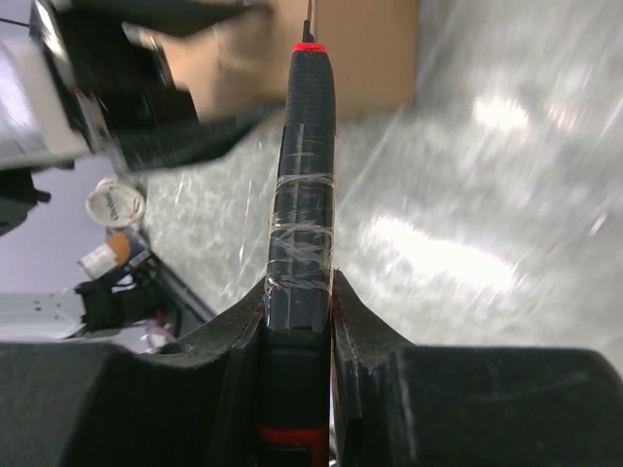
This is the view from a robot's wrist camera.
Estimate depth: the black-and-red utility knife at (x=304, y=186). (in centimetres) 10.6
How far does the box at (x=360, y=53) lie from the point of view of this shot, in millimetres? 256
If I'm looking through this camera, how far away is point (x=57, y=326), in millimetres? 539
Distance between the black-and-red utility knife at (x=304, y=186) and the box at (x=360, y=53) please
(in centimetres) 18.7
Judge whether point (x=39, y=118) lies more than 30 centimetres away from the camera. No
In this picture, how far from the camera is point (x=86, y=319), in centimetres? 57.5
